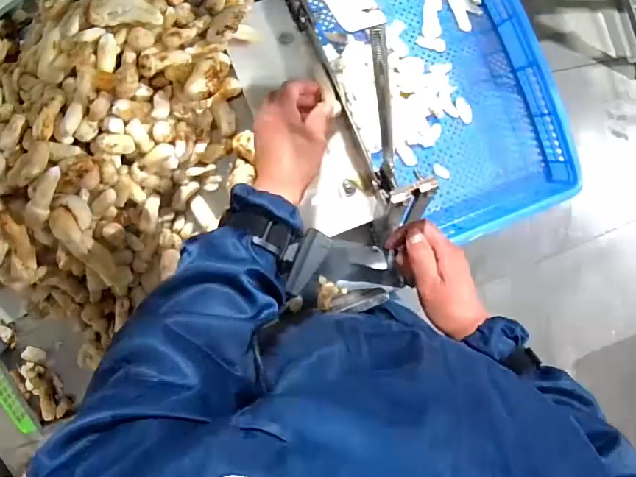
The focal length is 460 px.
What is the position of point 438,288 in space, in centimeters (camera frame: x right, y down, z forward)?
(11.7, 4.7, 43.0)

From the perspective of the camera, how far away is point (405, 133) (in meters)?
0.777

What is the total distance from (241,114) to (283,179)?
15.8cm

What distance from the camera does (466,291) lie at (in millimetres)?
429

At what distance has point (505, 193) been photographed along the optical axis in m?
0.802

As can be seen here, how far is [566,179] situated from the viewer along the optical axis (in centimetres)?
75.7

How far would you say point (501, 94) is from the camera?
30.37 inches

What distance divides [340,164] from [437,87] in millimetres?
357

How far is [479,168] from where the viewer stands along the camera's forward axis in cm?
79.9

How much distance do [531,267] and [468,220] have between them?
721 millimetres

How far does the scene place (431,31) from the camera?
760 millimetres

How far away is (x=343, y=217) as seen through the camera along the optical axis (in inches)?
21.44

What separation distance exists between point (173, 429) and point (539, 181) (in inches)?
31.29

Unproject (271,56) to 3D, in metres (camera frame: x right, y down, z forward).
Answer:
(-0.053, -0.217, 0.506)

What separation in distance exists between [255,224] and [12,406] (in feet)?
2.338

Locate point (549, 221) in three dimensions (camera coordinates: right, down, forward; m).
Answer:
(0.758, -0.076, 1.357)

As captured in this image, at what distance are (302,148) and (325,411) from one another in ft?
0.882

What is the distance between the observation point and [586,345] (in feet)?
4.613
